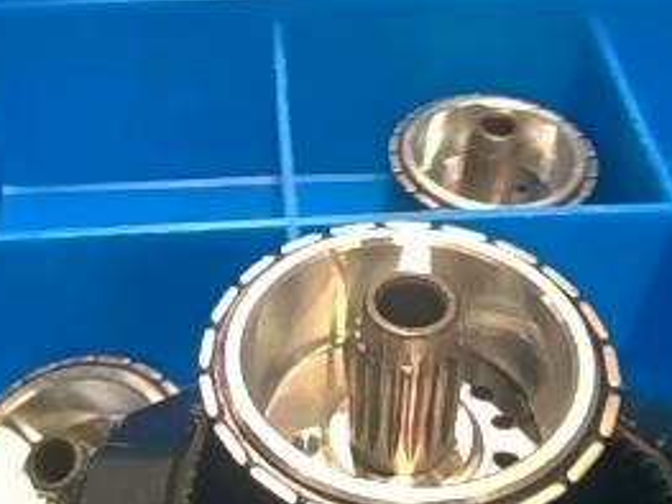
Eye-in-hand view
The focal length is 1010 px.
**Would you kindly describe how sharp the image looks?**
Somewhat soft and low-resolution

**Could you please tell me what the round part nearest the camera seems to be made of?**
Shiny metal

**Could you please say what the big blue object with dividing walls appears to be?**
A divided bin or crate

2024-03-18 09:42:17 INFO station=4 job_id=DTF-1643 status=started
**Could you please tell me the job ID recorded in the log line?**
DTF-1643

**How far away from the viewer does the spot at (407, 367) sit, in cm? A rough figure will do.**
8 cm

